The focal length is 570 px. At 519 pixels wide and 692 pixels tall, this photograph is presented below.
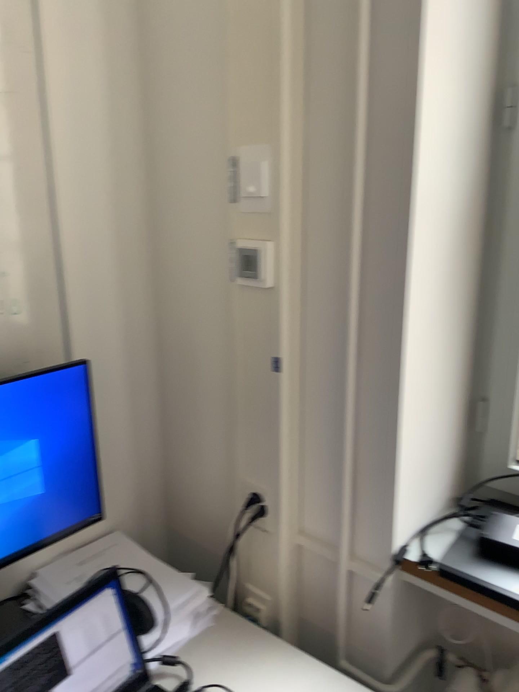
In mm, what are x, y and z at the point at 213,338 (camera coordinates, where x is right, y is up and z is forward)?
(-101, 1, 1292)

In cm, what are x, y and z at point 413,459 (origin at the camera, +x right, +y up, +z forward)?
(29, -22, 106)

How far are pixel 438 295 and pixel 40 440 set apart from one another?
76 centimetres

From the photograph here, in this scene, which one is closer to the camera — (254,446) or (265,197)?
(265,197)

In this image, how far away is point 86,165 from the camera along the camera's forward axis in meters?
1.19

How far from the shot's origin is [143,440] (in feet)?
4.71

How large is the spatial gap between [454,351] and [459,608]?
0.57m

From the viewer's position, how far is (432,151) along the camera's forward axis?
931 millimetres

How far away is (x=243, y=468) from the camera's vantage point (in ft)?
3.99

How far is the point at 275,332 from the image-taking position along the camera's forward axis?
1.08 metres

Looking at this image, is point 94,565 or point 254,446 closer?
point 254,446

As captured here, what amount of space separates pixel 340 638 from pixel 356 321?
2.23 feet

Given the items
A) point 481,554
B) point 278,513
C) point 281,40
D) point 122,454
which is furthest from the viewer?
point 122,454

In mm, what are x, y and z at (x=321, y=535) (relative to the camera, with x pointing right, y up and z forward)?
(130, -405, 1181)

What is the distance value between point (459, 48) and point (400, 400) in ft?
1.95

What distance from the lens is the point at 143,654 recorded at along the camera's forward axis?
1045mm

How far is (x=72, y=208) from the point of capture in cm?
118

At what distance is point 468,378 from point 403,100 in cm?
59

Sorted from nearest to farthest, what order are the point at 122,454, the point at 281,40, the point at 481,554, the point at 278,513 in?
1. the point at 281,40
2. the point at 481,554
3. the point at 278,513
4. the point at 122,454

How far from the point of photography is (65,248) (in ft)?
3.85

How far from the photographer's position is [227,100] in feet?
3.65

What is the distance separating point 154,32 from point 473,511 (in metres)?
1.19

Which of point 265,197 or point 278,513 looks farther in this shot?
point 278,513
